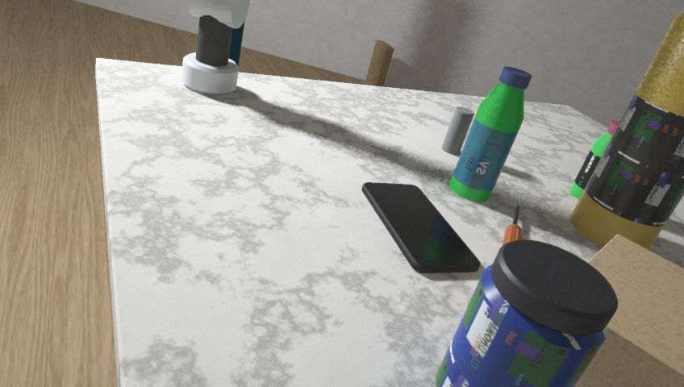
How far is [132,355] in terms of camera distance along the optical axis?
30.2cm

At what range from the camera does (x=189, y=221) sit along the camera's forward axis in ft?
1.405

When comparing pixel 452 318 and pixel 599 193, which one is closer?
pixel 452 318

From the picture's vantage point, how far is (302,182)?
531mm

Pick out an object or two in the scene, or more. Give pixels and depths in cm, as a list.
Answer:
- bottle (491, 137): 55.2 cm
- jar (530, 321): 26.7 cm
- cylinder (457, 130): 68.1 cm
- phone (419, 229): 48.9 cm

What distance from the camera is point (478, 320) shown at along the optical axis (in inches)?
11.37

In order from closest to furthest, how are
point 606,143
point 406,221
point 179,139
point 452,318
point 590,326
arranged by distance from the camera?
1. point 590,326
2. point 452,318
3. point 406,221
4. point 179,139
5. point 606,143

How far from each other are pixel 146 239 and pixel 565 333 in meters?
0.295

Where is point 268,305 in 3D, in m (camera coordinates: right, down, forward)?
(-0.052, 0.078, 0.365)

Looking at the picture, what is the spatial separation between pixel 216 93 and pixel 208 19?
0.297 feet

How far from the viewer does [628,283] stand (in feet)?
1.274

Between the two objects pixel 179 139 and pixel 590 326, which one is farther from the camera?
pixel 179 139

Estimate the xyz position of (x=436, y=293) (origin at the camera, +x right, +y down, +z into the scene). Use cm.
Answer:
(7.7, 8.1, 42.3)

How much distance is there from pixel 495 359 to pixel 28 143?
2127mm

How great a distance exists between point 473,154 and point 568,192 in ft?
0.629

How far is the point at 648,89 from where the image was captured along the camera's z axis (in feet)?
1.685

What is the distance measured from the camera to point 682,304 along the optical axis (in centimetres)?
38.0

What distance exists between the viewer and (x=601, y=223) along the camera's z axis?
0.560 meters
